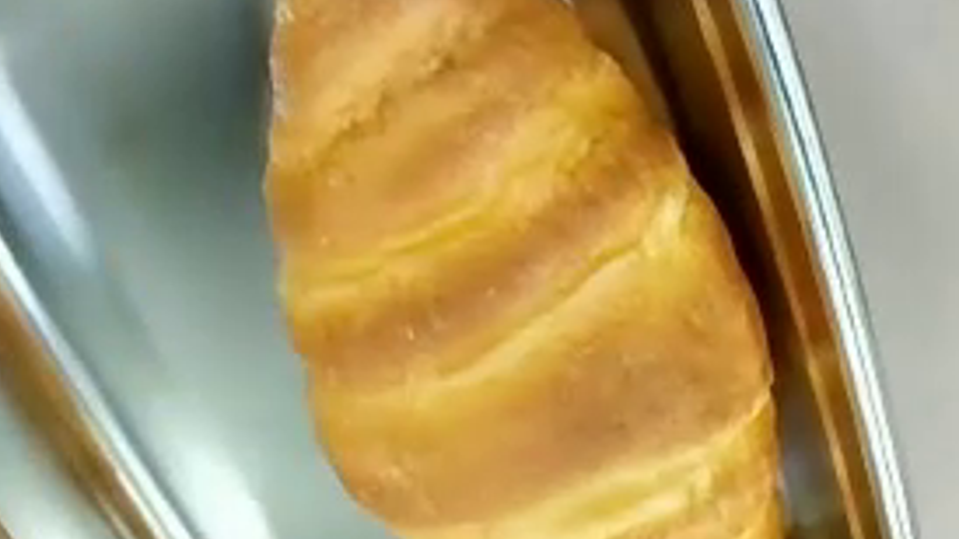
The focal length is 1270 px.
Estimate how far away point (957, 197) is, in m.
0.208
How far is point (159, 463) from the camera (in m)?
0.220
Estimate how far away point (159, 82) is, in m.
0.189
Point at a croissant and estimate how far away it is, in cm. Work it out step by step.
Pixel: (509, 323)
Opposite edges: (297, 346), (722, 228)
Apparent span = √((722 − 297)² + (346 − 228)²) = 441 px
True span ≈ 6.1 cm
Distance from the camera = focal length × true span / apparent span = 1270 × 6.1 / 441 = 17.6 cm
